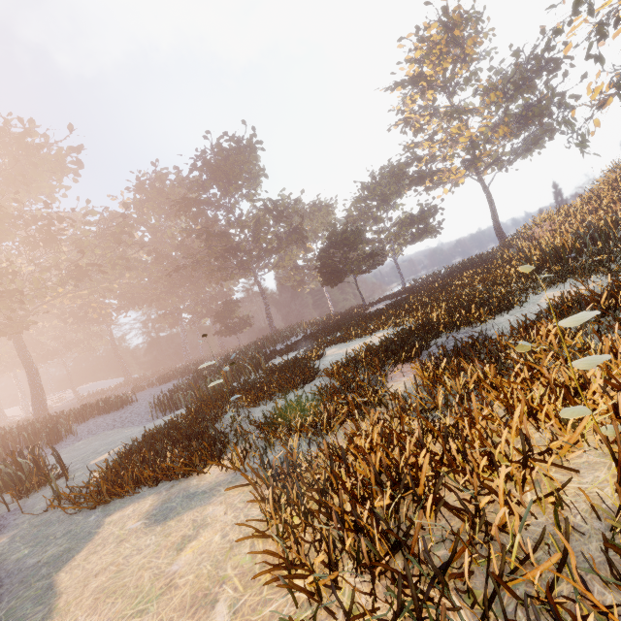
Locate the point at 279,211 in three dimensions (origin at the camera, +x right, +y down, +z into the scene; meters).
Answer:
(-3.64, -11.84, 36.97)

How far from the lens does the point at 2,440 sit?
18.6 metres

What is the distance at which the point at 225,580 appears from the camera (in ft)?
9.16

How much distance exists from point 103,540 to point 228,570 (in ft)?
8.98

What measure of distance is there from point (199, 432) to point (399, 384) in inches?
180

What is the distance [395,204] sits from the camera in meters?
46.8

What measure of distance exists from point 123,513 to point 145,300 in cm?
5744

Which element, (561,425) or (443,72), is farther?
(443,72)

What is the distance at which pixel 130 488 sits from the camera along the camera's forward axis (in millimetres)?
5953

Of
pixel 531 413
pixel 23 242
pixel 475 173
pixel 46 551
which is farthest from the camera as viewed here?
pixel 475 173

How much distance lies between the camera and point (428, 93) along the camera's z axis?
41312 mm

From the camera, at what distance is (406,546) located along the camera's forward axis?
2.22 m

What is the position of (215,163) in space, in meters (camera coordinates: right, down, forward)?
(-11.77, -18.29, 38.62)

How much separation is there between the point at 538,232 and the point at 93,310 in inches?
2358

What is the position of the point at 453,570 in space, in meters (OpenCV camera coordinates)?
(0.97, 1.76, 2.11)

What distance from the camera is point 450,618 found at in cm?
177

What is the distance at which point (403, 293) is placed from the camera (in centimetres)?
3017

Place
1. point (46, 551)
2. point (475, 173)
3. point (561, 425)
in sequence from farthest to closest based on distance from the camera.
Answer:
point (475, 173) → point (46, 551) → point (561, 425)

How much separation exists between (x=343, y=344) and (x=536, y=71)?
47.2 metres

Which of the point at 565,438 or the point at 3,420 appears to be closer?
the point at 565,438

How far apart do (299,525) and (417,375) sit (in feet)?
12.9

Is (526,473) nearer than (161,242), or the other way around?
(526,473)

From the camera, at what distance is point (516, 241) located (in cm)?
2986
